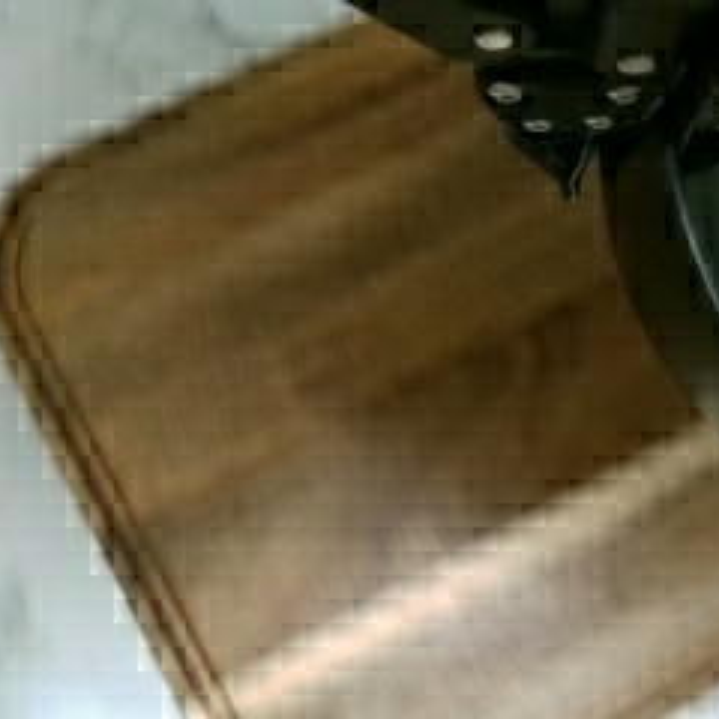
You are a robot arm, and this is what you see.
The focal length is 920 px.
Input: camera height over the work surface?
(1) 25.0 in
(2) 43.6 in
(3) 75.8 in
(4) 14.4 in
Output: (4)
